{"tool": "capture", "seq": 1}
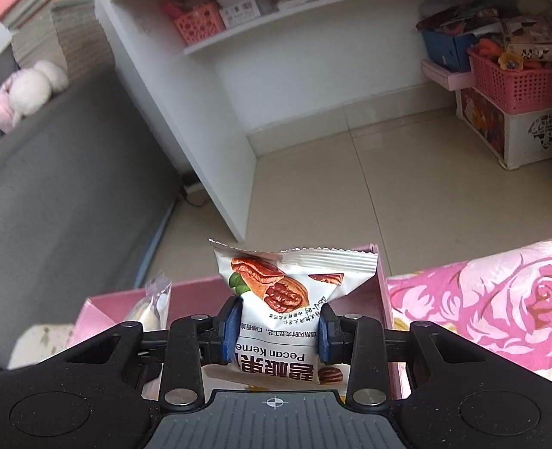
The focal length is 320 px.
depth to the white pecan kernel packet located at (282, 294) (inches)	5.0
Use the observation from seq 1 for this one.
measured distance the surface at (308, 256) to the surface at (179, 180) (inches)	38.6
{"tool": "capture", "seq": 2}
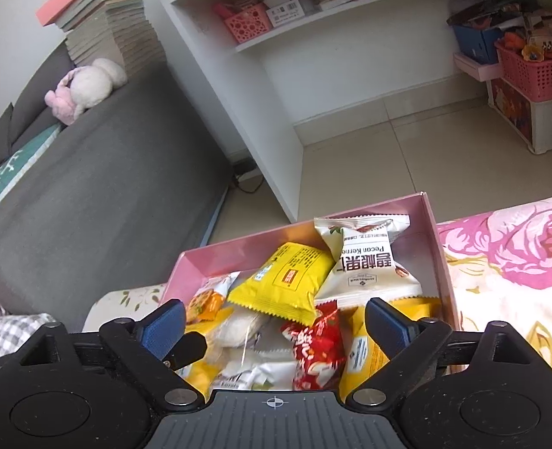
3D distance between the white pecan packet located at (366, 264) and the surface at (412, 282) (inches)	1.5
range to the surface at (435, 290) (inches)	8.7
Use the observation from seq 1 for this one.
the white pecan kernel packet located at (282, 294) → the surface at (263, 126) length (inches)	38.1
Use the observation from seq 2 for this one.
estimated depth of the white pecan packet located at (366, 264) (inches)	8.4
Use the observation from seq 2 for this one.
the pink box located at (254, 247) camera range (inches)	12.3
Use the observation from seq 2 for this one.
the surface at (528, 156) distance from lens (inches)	25.4
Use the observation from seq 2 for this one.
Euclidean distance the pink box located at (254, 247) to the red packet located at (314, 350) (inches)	5.4
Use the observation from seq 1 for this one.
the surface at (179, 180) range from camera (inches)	41.0
